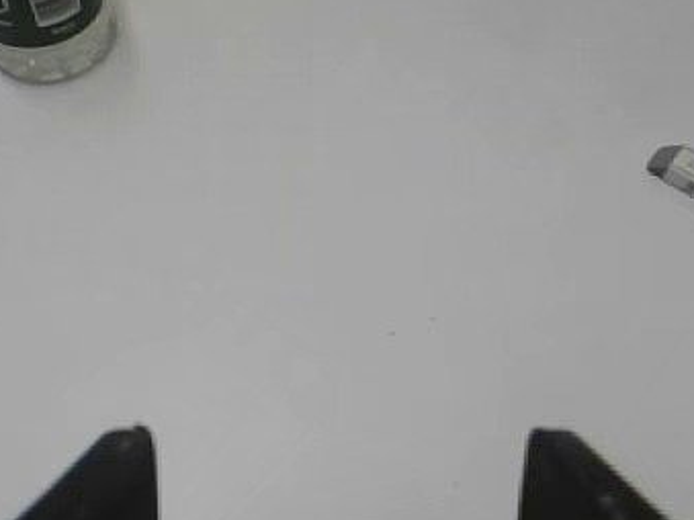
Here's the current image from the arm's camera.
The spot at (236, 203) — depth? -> Looks like 43 centimetres.
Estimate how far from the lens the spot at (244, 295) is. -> It's roughly 40 centimetres from the lens.
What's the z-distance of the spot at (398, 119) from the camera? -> Around 45 centimetres.
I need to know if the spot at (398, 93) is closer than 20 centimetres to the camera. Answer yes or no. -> no
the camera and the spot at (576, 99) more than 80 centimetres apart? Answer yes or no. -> no
